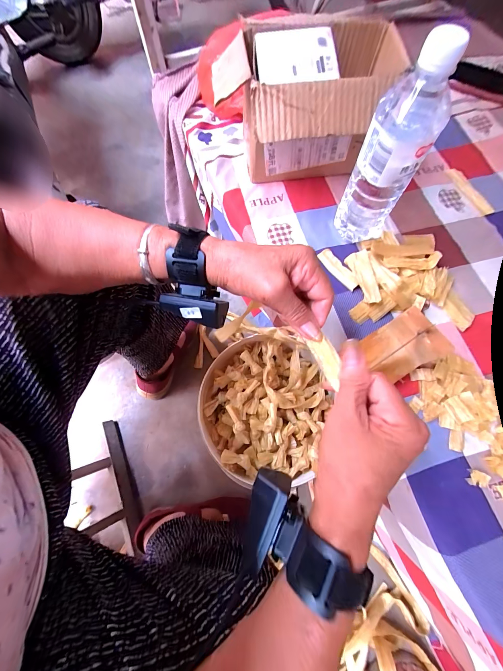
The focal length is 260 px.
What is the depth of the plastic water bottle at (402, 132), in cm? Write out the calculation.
Edges: (464, 27), (340, 235)
Real span: about 29.2 cm
Span in the image = sqrt((464 - 340)^2 + (235 - 27)^2) = 242 px
Distance = focal length * real span / span in the image = 260 * 29.2 / 242 = 31.4 cm
